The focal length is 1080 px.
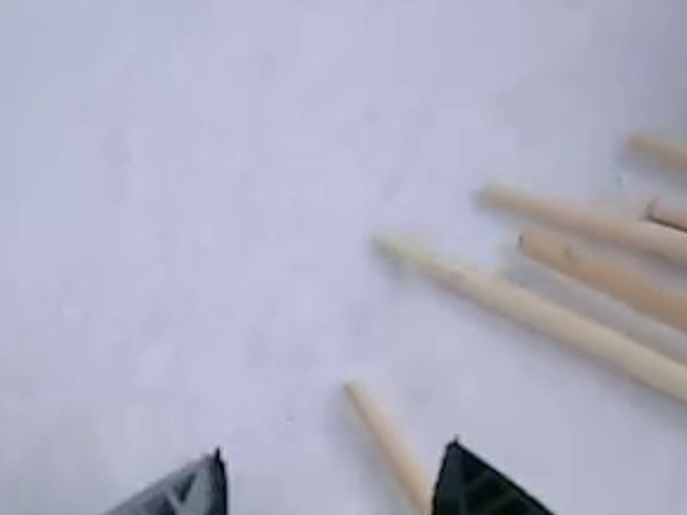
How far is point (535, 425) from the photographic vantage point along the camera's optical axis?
18.2 centimetres

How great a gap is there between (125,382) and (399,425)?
0.051m

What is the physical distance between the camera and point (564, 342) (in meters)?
0.188

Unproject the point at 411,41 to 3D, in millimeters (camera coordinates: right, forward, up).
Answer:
(14, 223, 44)

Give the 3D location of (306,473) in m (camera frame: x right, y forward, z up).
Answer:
(-0.006, 0.183, -0.037)

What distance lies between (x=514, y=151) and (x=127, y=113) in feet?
0.262

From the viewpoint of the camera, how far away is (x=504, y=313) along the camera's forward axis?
191 millimetres

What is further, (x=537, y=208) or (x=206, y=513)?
(x=537, y=208)

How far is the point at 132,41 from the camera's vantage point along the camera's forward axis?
0.234 meters

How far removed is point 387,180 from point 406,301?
0.026 metres

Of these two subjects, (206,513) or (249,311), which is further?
(249,311)

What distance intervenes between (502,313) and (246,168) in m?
0.059

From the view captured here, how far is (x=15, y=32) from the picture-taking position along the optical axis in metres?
0.241

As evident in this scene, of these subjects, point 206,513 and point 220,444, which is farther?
point 220,444

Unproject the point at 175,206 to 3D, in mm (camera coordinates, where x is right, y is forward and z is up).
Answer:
(-33, 212, 10)

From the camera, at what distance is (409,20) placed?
0.740 ft

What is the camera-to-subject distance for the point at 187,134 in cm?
22.0

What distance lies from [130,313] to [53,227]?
0.089ft

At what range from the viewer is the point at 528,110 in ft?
0.692

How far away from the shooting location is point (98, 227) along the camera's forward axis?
0.213 meters

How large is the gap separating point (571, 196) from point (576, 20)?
40mm
